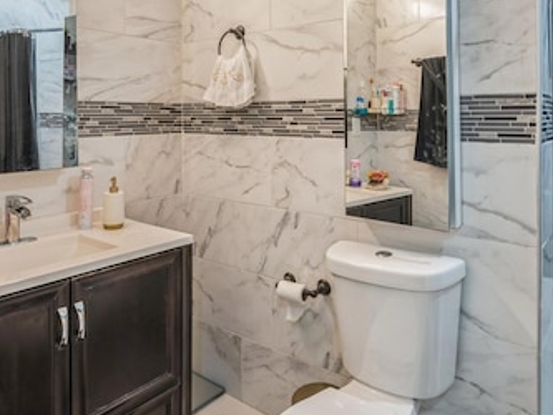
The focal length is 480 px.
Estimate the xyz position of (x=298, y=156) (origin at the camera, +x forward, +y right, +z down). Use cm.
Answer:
(190, 9, -21)

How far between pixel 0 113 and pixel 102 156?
425 mm

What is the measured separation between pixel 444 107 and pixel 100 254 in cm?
117

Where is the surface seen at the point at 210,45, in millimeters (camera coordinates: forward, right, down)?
(2142, -299, -743)

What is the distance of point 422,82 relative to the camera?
143 centimetres

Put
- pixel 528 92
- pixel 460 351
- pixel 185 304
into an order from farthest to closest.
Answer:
pixel 185 304
pixel 460 351
pixel 528 92

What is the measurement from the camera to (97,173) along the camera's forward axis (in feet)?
6.78

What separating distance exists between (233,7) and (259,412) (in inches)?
69.3

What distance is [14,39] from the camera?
1723 mm

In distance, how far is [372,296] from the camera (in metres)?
1.50

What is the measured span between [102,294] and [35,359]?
24 centimetres

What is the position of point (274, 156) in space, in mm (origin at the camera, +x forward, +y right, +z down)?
(1976, -2, -216)

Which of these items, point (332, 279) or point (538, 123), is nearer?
point (538, 123)

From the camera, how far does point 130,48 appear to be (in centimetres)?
209

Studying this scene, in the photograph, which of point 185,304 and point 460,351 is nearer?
point 460,351

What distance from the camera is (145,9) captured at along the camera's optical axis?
2.12m

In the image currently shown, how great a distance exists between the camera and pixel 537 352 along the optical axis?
1.39 metres

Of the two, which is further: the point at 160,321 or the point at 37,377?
the point at 160,321

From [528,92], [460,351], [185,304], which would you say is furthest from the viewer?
[185,304]

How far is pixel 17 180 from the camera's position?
185 centimetres

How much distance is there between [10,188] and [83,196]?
25cm

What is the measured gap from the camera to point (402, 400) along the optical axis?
1500 millimetres

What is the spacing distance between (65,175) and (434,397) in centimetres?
157
